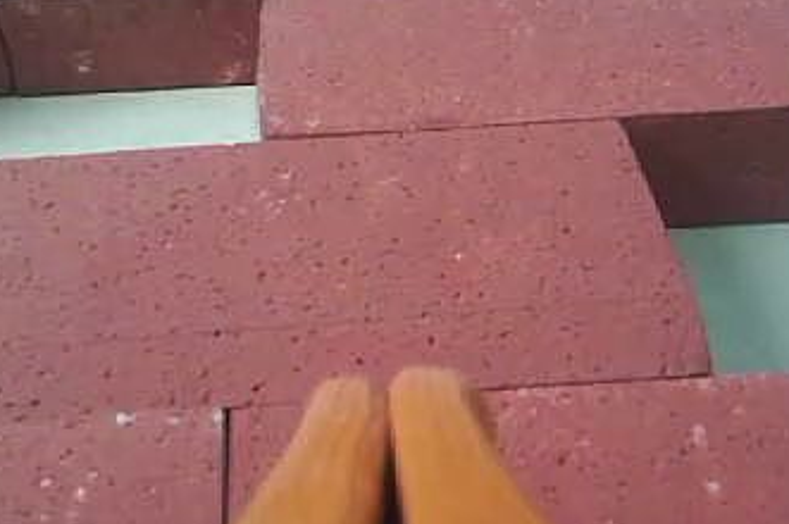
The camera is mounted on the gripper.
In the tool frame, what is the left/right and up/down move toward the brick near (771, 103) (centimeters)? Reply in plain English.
Move 13.1 centimeters right and 5.4 centimeters down.
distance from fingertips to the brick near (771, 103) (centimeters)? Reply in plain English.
Around 31.3 centimeters to the brick near (771, 103).
